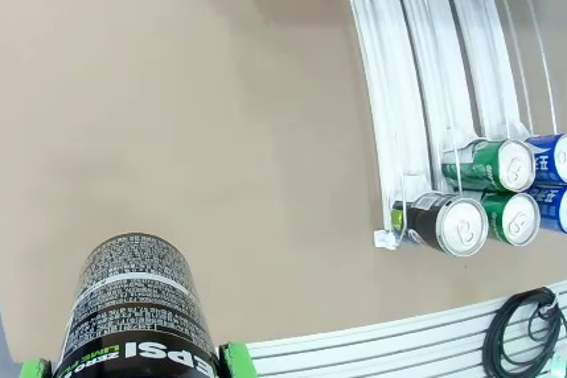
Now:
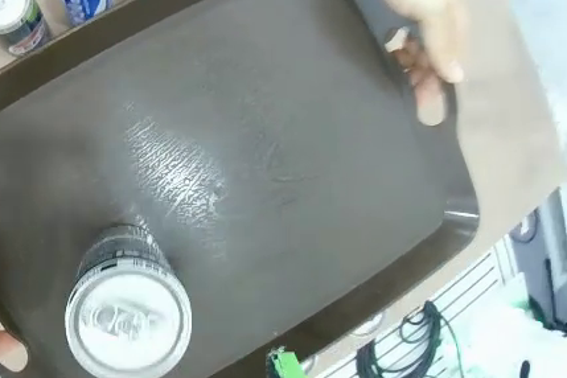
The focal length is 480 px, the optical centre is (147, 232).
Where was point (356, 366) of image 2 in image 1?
[483, 340]
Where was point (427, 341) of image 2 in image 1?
[543, 347]
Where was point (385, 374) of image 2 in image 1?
[504, 362]
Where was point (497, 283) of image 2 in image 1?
out of view
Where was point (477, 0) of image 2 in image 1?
out of view
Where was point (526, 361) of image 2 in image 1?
out of view
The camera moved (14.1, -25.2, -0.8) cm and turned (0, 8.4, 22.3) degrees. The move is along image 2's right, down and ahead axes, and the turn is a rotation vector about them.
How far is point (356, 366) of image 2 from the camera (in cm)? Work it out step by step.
Match in image 1: (483, 340)
Lens distortion: too large to triangulate
Estimated depth ≈ 73.8 cm
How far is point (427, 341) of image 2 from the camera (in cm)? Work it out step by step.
Match in image 1: (543, 347)
Lens distortion: too large to triangulate
Estimated depth ≈ 73.6 cm
